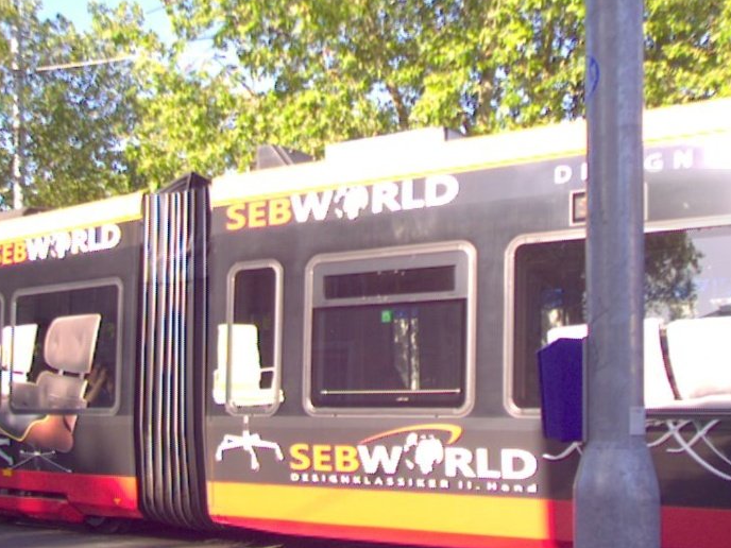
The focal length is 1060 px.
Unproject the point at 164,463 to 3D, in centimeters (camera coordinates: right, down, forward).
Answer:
(-181, 166, 936)

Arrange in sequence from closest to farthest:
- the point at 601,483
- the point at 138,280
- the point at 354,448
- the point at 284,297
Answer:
the point at 601,483 < the point at 354,448 < the point at 284,297 < the point at 138,280

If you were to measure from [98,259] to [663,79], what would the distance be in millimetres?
8990

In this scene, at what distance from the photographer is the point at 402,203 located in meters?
8.27

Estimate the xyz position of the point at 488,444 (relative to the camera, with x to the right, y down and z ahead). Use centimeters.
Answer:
(88, 120, 762)

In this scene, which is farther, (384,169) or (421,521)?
(384,169)

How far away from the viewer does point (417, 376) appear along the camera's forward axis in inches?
411

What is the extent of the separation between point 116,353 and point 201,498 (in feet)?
5.40

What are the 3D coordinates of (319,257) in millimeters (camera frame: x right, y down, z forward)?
(-384, -119, 8637)

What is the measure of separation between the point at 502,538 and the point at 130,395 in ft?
13.5

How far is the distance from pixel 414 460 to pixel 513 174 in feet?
7.12

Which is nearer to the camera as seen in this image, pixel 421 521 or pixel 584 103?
pixel 584 103

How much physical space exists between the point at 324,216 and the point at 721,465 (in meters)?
3.62

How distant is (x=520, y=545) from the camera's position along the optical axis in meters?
7.47

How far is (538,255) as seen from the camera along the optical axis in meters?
7.63

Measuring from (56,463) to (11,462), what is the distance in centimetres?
70

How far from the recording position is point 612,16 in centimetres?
192

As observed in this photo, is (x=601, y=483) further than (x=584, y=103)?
Yes

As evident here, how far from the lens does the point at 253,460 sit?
8.77m

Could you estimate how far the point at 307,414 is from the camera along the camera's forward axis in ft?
28.0

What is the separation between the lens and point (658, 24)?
1966mm

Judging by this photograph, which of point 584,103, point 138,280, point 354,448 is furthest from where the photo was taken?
point 138,280

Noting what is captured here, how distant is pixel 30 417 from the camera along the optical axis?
10.7 meters
